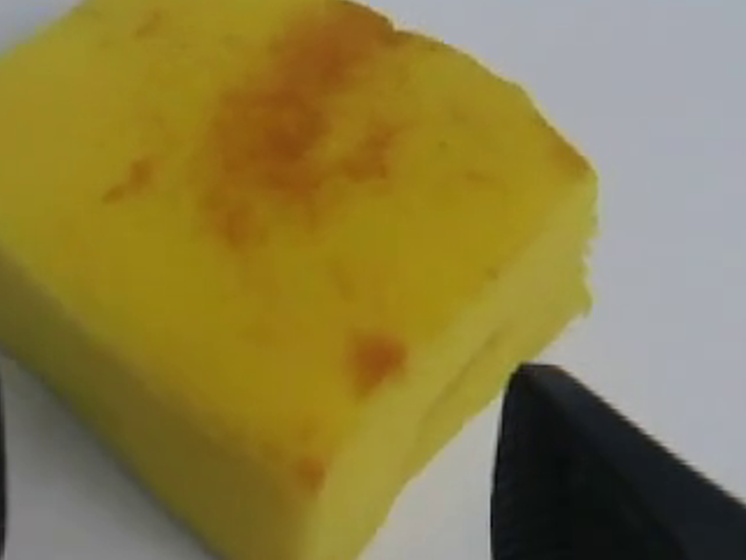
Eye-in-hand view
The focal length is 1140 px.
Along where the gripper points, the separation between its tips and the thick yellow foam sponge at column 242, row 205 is 0.107 m.
